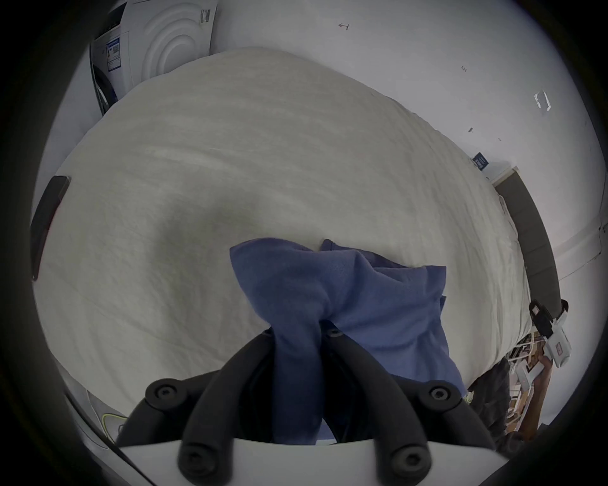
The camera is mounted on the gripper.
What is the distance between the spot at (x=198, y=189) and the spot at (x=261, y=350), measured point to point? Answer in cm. 14.6 cm.
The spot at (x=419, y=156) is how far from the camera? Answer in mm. 338 mm.
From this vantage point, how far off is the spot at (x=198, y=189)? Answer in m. 0.144 m.
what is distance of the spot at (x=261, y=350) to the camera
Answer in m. 0.073 m.
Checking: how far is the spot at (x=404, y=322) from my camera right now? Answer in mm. 161 mm.
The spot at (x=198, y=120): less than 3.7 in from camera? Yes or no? No.
